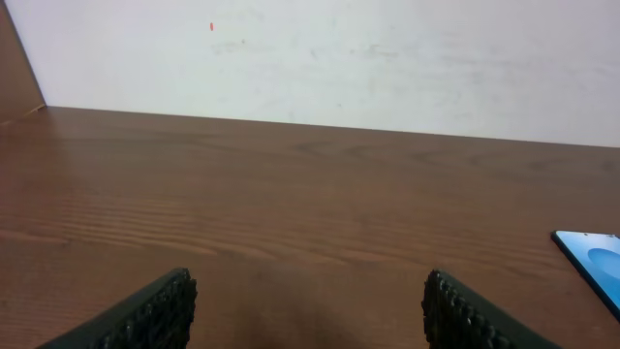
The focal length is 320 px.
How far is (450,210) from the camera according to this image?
1.314 ft

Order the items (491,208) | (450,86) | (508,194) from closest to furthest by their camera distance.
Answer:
(491,208) → (508,194) → (450,86)

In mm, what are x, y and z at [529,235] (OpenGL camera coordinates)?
(257, -72, -370)

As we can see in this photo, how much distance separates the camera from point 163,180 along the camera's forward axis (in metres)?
0.416

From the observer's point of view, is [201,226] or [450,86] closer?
[201,226]

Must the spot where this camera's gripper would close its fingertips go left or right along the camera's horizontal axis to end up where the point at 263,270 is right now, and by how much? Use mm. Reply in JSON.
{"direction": "left", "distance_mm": 46}

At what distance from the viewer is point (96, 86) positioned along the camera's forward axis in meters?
0.573

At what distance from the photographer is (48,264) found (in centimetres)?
29.0

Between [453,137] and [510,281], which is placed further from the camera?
[453,137]

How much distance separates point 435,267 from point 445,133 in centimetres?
35.7

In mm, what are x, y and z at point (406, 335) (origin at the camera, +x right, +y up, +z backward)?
(76, -131, -254)

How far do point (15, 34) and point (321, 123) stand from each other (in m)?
0.545

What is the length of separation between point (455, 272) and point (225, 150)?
36.2cm

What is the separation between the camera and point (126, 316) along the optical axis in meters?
0.065

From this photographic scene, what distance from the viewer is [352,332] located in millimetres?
254

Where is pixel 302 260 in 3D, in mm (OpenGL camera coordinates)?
(-10, -85, -315)

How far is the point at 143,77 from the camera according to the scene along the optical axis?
1.845 feet

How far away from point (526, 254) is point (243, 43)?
0.503m

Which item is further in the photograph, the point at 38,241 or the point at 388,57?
the point at 388,57

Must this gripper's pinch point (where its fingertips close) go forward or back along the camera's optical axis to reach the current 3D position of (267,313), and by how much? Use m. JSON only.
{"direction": "forward", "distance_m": 0.168}

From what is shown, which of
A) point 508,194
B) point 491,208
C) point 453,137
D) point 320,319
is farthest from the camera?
point 453,137

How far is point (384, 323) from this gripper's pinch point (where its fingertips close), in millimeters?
200

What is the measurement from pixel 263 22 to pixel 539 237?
49.4 centimetres

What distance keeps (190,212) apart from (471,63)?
0.508m

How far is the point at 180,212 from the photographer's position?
14.36 inches

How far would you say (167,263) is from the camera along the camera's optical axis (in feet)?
0.984

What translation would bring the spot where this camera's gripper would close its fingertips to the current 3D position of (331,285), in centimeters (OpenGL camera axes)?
(1.9, -6.9, -19.7)
